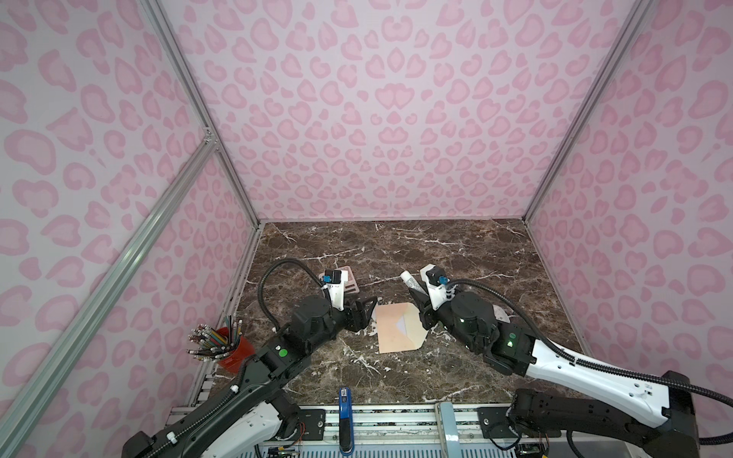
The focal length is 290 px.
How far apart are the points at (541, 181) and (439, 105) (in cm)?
52.9
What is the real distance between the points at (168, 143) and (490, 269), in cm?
109.5
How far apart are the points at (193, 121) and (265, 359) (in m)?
0.78
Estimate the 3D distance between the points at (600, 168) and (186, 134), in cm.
125.7
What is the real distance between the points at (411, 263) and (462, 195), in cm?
36.1
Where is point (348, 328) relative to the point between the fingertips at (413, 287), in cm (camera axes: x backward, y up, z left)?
5.0, -8.7, 15.7
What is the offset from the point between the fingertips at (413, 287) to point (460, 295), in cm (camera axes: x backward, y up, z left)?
17.5, 1.1, -6.5
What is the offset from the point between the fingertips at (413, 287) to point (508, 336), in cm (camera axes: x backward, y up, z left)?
18.4, -6.2, -15.0
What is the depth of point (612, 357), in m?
0.84
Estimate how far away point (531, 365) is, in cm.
48.6
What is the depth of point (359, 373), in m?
0.83
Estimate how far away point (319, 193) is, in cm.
116.7
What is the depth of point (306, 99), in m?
0.89
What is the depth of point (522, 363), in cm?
49.4
